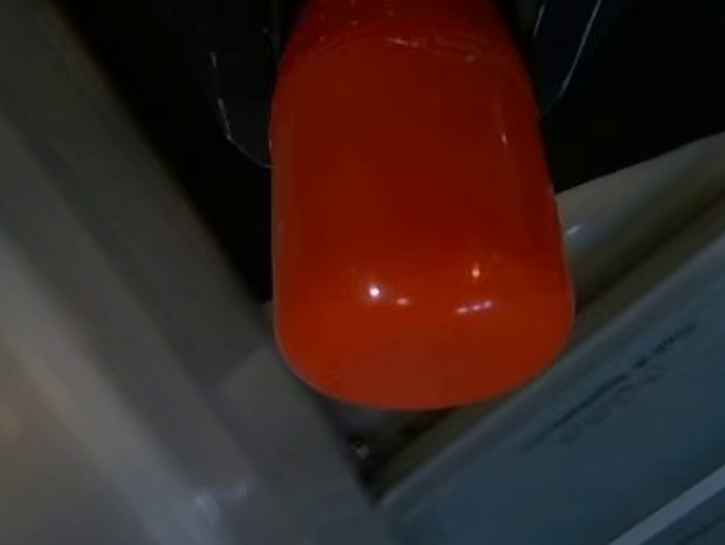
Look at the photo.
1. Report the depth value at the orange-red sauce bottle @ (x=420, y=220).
I'd estimate 6.2 centimeters.
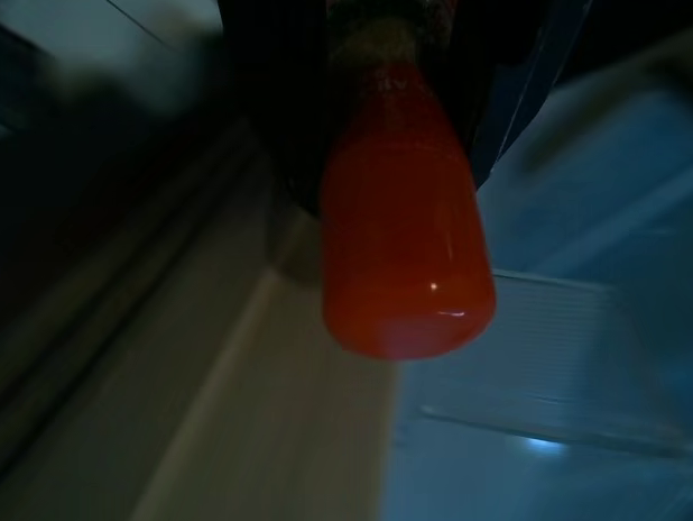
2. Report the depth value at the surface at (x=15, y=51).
I'd estimate 83.7 centimeters.
